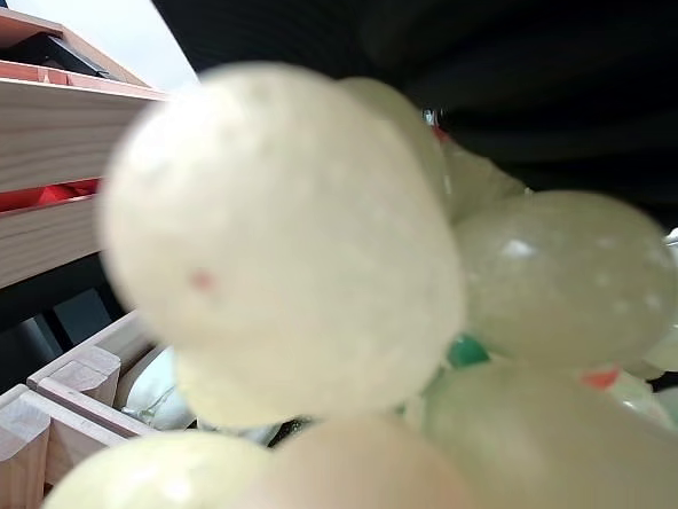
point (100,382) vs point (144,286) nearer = point (144,286)
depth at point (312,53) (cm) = 6.5
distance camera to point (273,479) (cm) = 6.2
